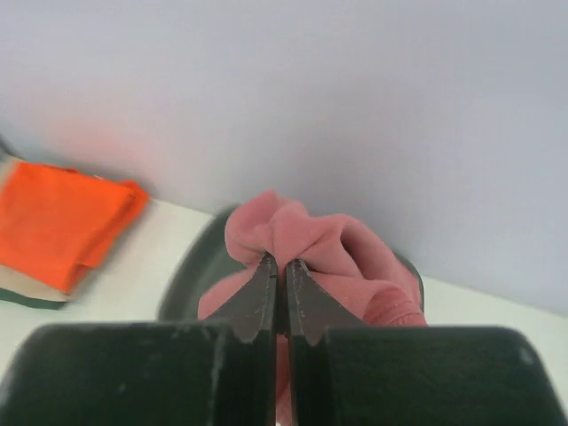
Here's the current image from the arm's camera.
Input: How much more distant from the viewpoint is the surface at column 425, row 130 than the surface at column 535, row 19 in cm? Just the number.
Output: 10.8
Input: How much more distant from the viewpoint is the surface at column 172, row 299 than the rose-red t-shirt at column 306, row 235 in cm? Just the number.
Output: 37.9
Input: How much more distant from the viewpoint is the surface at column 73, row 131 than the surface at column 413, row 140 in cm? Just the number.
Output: 21.3
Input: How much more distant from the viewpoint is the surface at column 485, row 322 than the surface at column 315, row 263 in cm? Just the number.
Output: 41.6
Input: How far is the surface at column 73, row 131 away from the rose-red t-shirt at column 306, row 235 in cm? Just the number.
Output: 62.5
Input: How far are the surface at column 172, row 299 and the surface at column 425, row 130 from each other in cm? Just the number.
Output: 41.2
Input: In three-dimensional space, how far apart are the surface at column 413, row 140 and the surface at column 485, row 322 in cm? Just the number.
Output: 35.0
